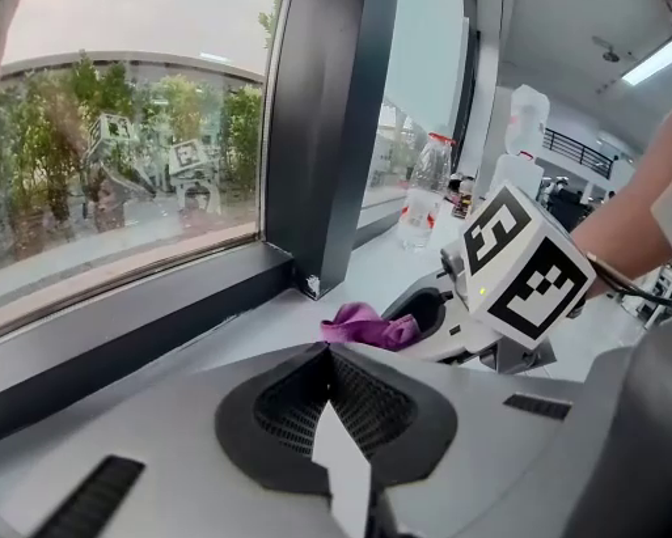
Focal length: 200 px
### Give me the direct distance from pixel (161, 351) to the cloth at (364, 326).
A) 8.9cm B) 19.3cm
B)

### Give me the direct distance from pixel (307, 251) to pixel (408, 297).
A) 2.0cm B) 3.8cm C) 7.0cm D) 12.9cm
D)

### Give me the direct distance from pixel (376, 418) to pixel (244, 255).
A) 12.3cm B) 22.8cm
B)

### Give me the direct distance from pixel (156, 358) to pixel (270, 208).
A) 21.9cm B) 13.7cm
A)

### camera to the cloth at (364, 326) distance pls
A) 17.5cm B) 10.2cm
A)

